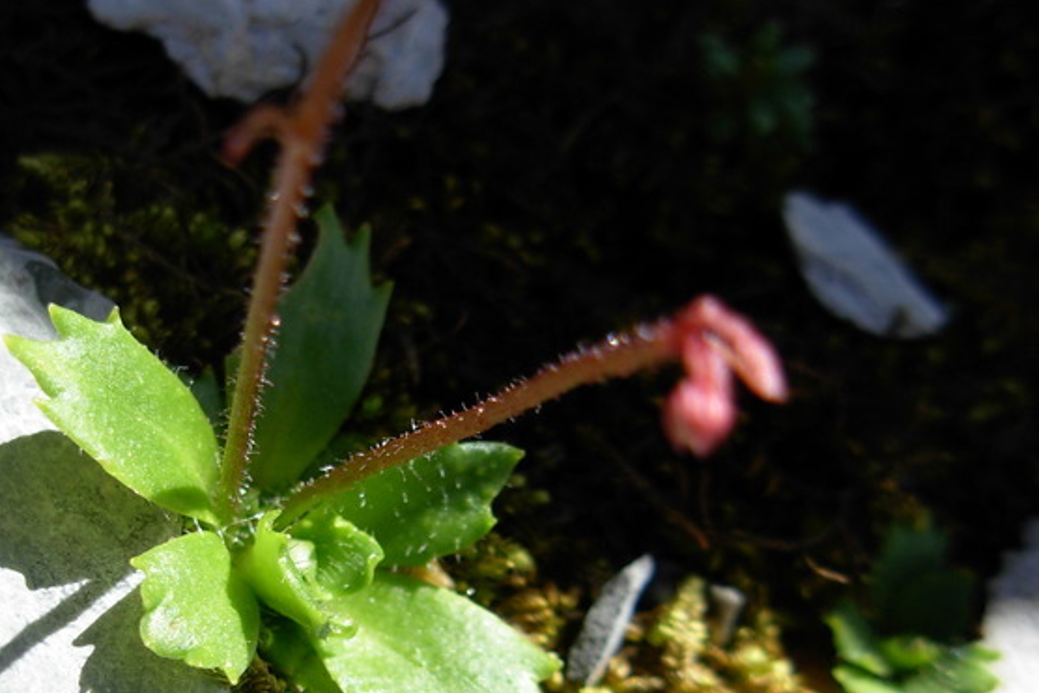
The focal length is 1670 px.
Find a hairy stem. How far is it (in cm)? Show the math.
Location: (488, 413)
Edges: (283, 507), (660, 339)
Apparent size = √((660 - 283)² + (507 - 339)²) = 413 px
Actual size ≈ 3.3 cm
Depth = focal length × actual size / apparent size = 1670 × 3.3 / 413 = 13.3 cm
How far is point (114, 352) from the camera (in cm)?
14.5
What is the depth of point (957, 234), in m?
0.210
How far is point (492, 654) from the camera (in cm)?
15.3
